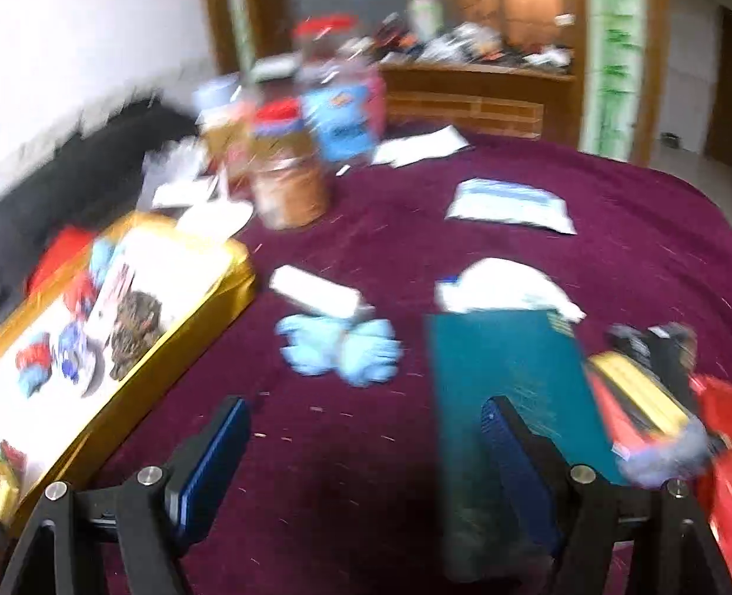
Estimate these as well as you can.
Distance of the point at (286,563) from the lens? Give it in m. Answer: 0.151
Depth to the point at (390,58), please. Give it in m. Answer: 1.039
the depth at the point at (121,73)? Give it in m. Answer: 1.078
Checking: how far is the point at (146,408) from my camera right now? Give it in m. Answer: 0.226
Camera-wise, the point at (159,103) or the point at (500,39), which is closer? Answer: point at (500,39)
